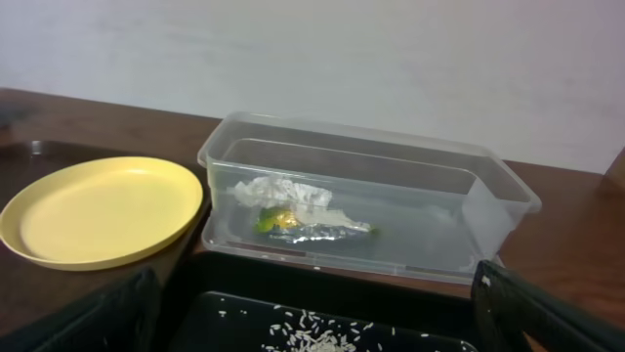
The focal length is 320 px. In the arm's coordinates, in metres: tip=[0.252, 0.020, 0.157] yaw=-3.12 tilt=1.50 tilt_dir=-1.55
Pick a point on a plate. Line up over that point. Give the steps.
Plate: pixel (103, 213)
Where the gripper would land: below the image
Gap right in the image ≈ -0.215 m
Gap up in the image ≈ 0.212 m
Image right, in the arm's axes = (cos(yaw), sin(yaw)) = (cos(-3.12), sin(-3.12)) = (-1.000, -0.022)
Image up, in the arm's axes = (-sin(yaw), cos(yaw)) = (0.022, -1.000)
Move = gap right × image right + gap up × image up = -0.215 × (-1.000, -0.022) + 0.212 × (0.022, -1.000) = (0.220, -0.207) m
New position = tip + move = (0.252, 0.020) + (0.220, -0.207) = (0.472, -0.187) m
Distance to move = √(0.220² + (-0.207)²) = 0.302 m
Lined up before moving (within 0.02 m)? 0.302 ≥ 0.02, so no
